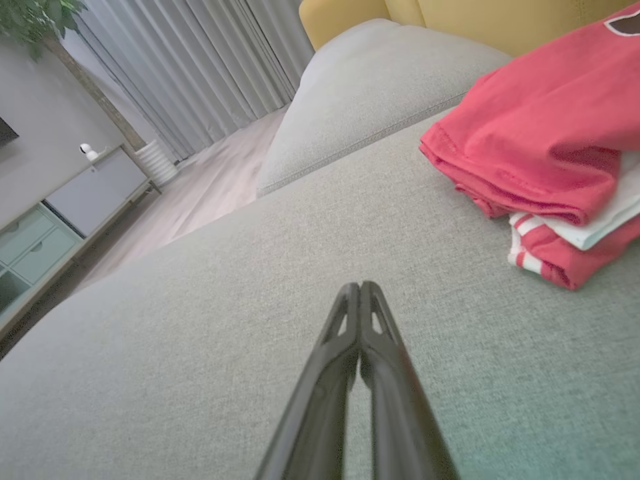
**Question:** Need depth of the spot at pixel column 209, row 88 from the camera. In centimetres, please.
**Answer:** Approximately 363.9 centimetres.

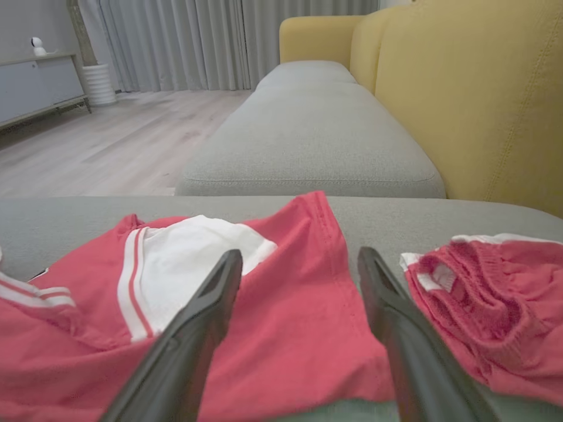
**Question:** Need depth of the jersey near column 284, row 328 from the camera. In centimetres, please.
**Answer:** Approximately 20.5 centimetres.

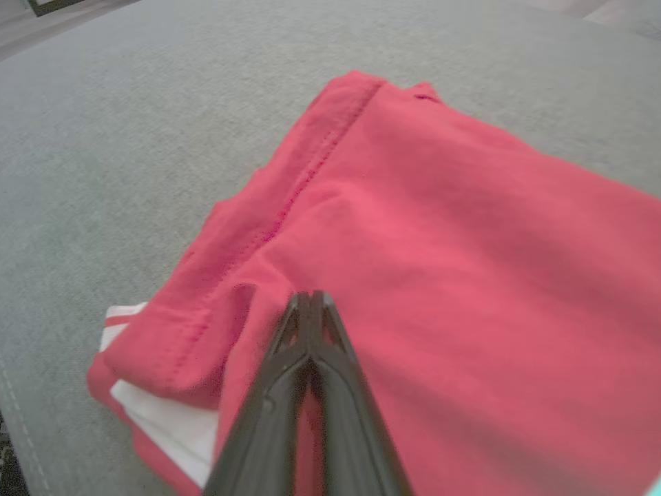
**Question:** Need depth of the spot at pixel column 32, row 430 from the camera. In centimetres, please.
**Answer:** Approximately 11.4 centimetres.

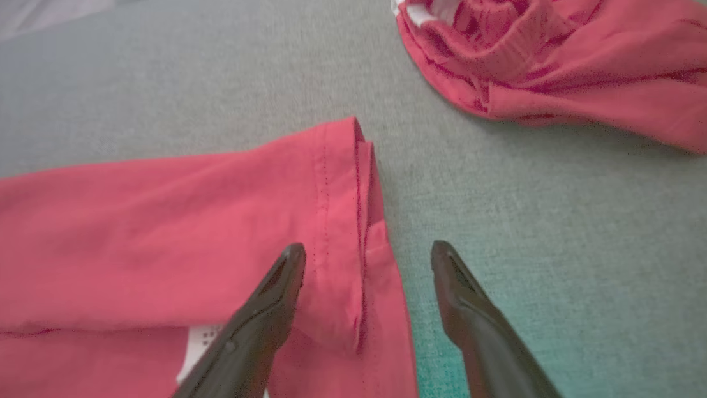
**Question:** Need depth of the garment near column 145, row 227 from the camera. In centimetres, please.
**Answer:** Approximately 13.5 centimetres.

